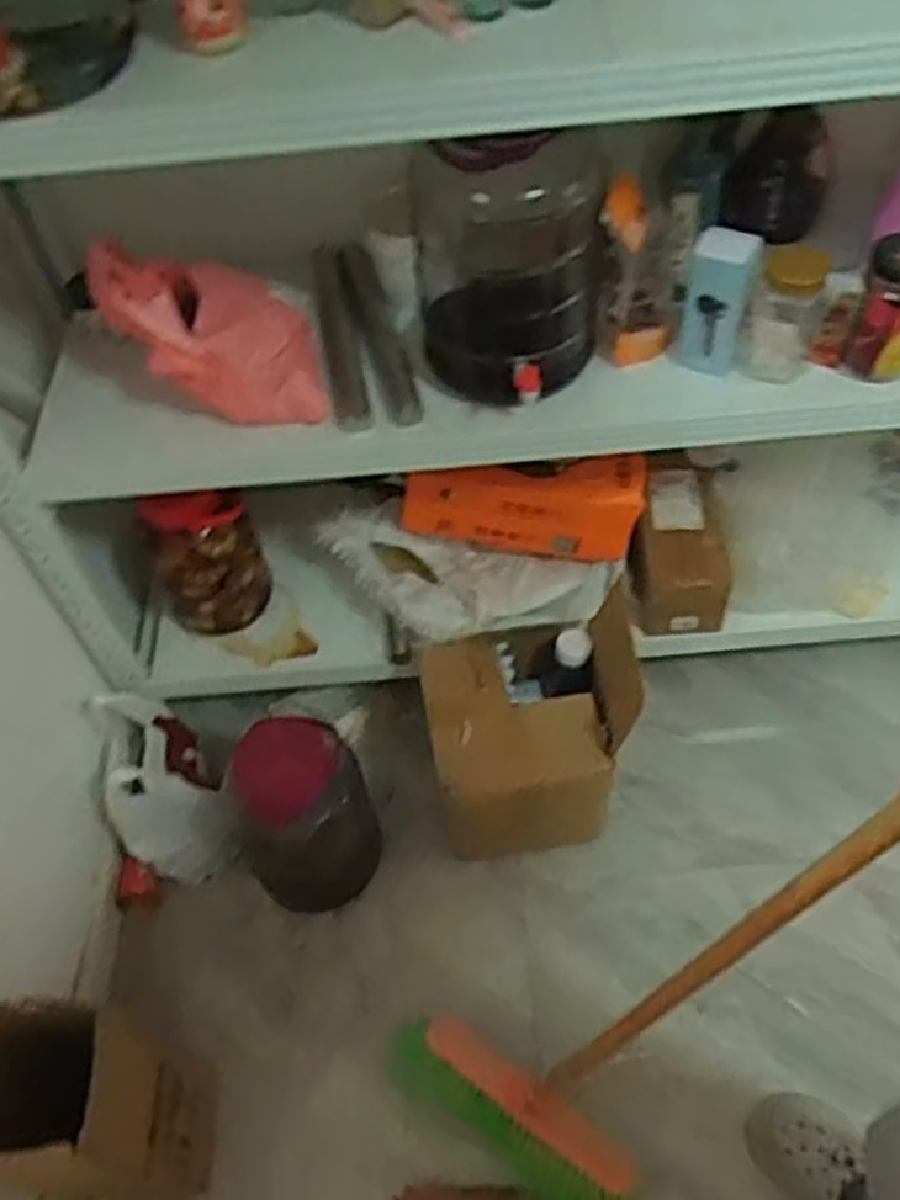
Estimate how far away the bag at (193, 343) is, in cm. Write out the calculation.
Edges: (88, 251), (330, 408)
True size ≈ 33.2 cm
Size in pixels = sqrt((330 - 88)^2 + (408 - 251)^2) = 288 px
Focal length ≈ 960 px
Depth = focal length * true size / size in pixels = 960 * 33.2 / 288 = 110.7 cm
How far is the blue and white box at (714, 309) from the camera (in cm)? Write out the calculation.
Edges: (735, 230), (699, 373)
True size ≈ 17.3 cm
Size in pixels = sqrt((735 - 699)^2 + (373 - 230)^2) = 147 px
Depth = focal length * true size / size in pixels = 960 * 17.3 / 147 = 113.0 cm
